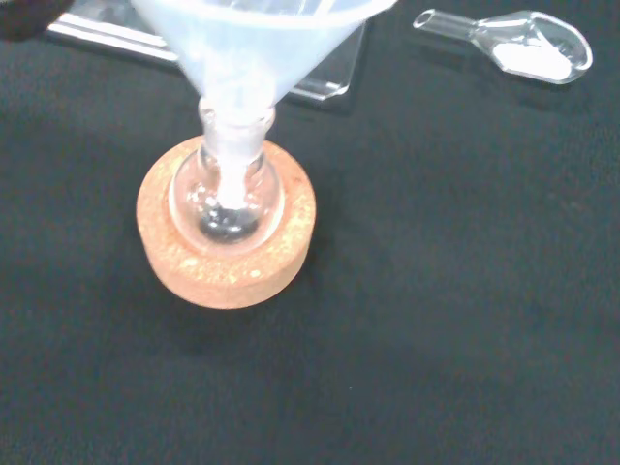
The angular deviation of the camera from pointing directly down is 28 deg.
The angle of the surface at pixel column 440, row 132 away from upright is 90 deg.
